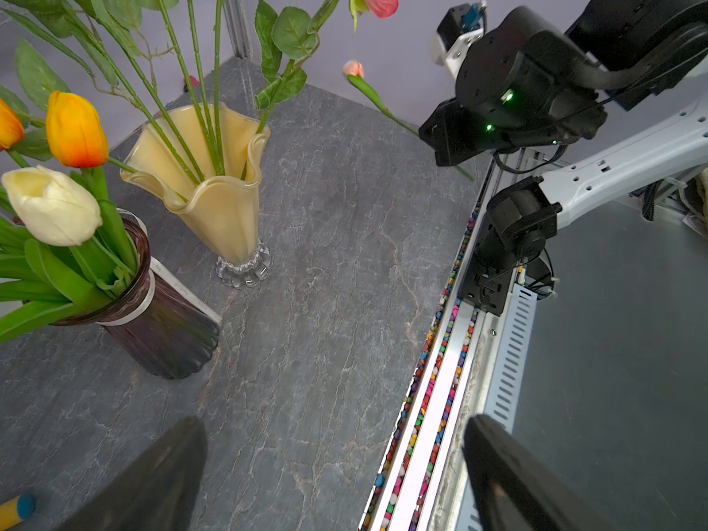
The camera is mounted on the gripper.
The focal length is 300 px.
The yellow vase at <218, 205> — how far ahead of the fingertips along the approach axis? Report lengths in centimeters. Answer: 24 centimeters.
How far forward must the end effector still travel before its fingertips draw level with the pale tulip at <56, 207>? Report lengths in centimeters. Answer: 8 centimeters.
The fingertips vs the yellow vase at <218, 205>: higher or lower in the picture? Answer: Lower.
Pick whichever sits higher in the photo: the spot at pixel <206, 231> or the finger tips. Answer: The spot at pixel <206, 231>.
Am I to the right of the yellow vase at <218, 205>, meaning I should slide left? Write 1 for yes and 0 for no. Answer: 1
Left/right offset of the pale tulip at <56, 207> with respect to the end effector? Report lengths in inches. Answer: 5 inches left.
